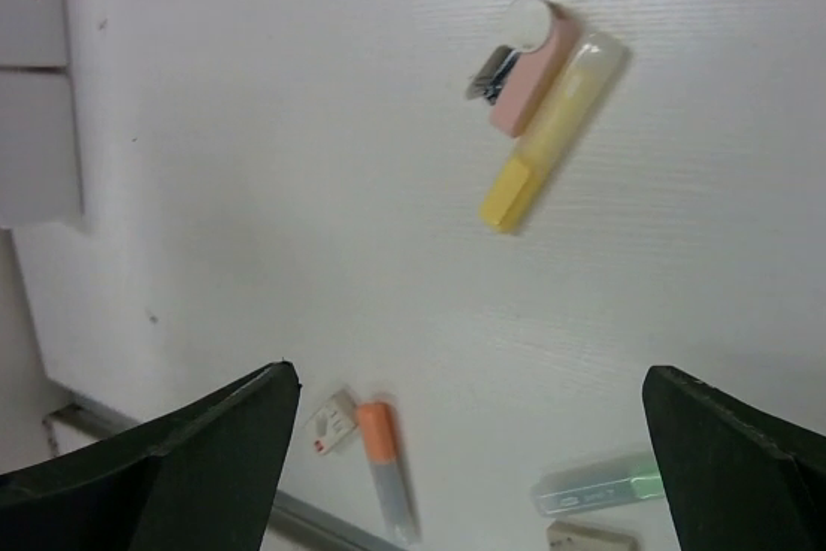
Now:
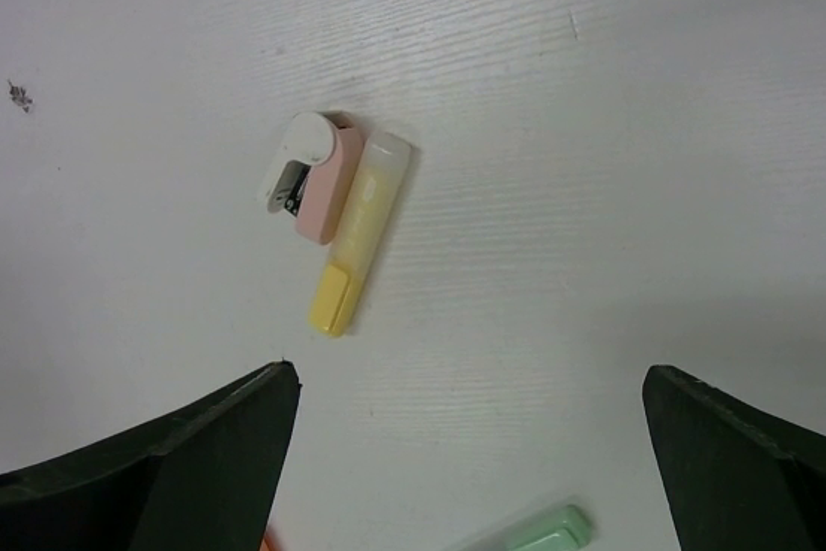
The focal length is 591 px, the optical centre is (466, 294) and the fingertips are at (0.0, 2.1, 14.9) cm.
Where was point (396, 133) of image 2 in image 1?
[611, 33]
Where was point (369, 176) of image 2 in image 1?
[574, 75]
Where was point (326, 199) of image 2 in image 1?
[527, 90]
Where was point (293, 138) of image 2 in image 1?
[509, 22]
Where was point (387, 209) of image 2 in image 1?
[584, 111]
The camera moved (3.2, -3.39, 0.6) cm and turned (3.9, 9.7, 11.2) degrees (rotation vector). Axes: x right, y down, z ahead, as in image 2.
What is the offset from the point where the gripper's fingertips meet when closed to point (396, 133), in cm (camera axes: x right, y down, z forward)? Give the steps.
Match in image 1: (611, 33)
Lens distortion: small
With the camera's turn undone = (611, 33) rotated by (-3.9, -9.7, -11.2) degrees = (460, 72)
Disparity in x = 460 - 396 = 64 px
Pixels from centre = 460 - 466 = -6 px
Depth = (focal length * move right - pixels from centre * move ahead) / disparity = (591 * 3.2 - (-6) * 0.6) / 64 = (1891.2 - (-3.6)) / 64 = 1894.8 / 64 = 29.6 cm
Right of the camera = (x - centre x) * depth / focal length = (396 - 466) * 29.6 / 591 = -3.5 cm
Down from the camera = (y - centre y) * depth / focal length = (133 - 294) * 29.6 / 591 = -8.1 cm
From the fingertips = (right, down, depth) - fingertips = (-3.5, -8.1, 29.6) - (0.0, 2.1, 14.9) = (-3.5, -10.2, 14.7) cm
Between the fingers? no
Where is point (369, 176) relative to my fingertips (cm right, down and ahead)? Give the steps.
Match in image 1: (574, 75)
Lens distortion: small
With the camera's turn undone = (574, 75) rotated by (-3.9, -9.7, -11.2) degrees = (433, 115)
Disparity in x = 433 - 369 = 64 px
Pixels from centre = 433 - 466 = -33 px
Depth = (focal length * move right - pixels from centre * move ahead) / disparity = (591 * 3.2 - (-33) * 0.6) / 64 = (1891.2 - (-19.8)) / 64 = 1911 / 64 = 29.9 cm
Right of the camera = (x - centre x) * depth / focal length = (369 - 466) * 29.9 / 591 = -4.9 cm
Down from the camera = (y - centre y) * depth / focal length = (176 - 294) * 29.9 / 591 = -6.0 cm
From the fingertips = (right, down, depth) - fingertips = (-4.9, -6.0, 29.9) - (0.0, 2.1, 14.9) = (-4.9, -8.1, 15.0) cm
Between the fingers? no
